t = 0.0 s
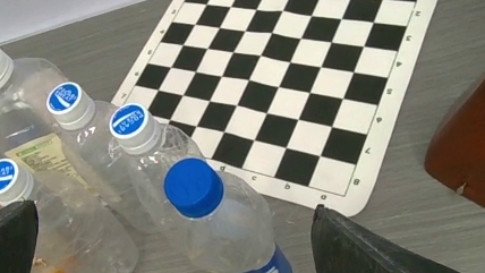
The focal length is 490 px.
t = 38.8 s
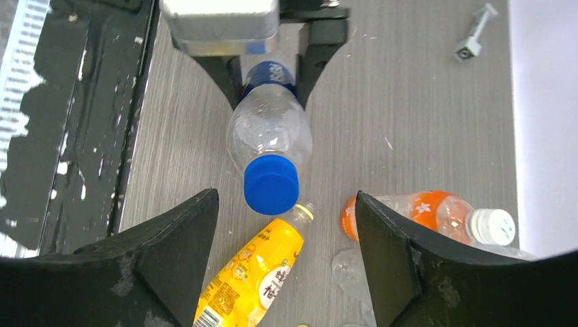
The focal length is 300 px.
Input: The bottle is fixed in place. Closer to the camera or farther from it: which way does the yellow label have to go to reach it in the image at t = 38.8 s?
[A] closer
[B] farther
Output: [A]
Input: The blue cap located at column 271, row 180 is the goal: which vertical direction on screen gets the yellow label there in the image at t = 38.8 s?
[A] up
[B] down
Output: [A]
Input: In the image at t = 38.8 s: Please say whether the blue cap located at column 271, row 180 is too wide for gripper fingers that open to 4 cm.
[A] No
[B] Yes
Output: [A]
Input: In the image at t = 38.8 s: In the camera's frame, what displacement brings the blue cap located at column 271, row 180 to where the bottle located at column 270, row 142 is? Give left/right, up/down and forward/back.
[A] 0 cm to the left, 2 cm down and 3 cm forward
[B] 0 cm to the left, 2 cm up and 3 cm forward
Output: [B]
